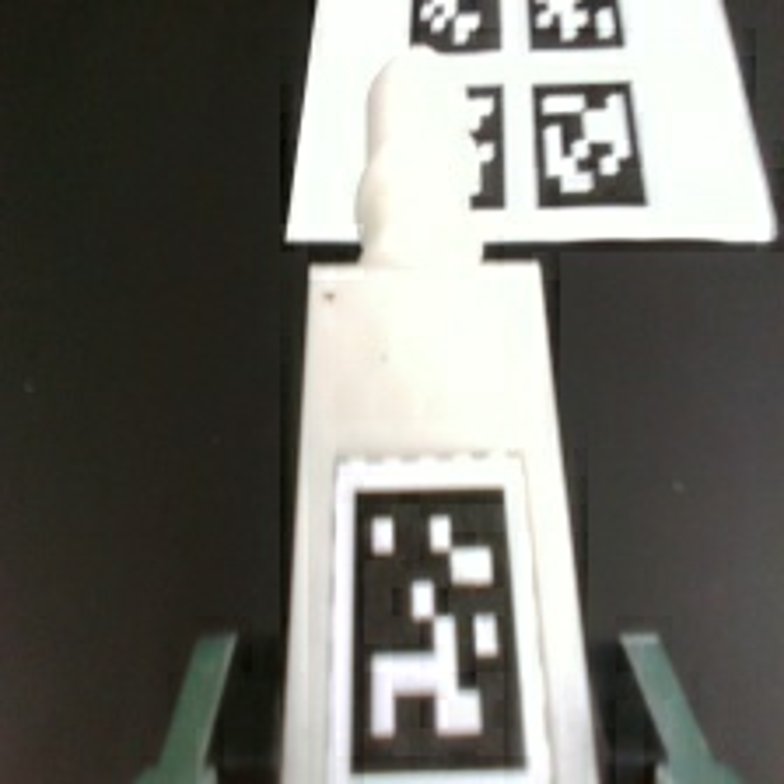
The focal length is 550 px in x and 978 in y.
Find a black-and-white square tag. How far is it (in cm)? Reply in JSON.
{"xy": [586, 134], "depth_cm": 26.1}
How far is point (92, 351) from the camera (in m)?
0.241
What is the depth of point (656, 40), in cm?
28.1
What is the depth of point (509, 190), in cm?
25.3
